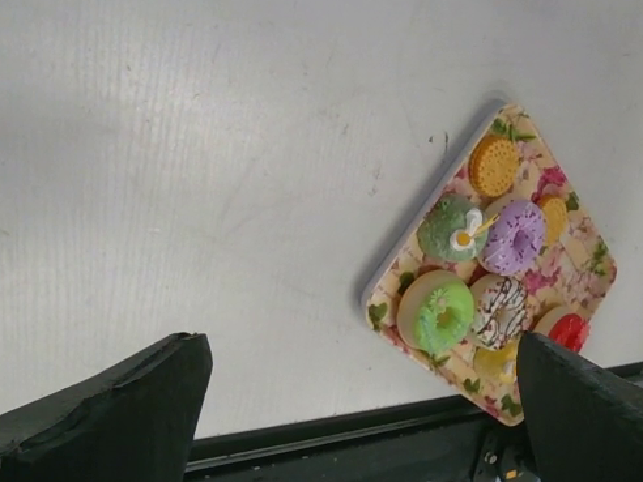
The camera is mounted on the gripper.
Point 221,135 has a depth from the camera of 13.6 inches.
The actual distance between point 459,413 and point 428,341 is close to 6.4 inches.
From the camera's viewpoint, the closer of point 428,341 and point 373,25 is point 373,25.
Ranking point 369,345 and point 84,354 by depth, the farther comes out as point 369,345.
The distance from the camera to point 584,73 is 19.6 inches.
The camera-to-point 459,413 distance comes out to 22.2 inches.
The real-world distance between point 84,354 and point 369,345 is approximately 8.5 inches.
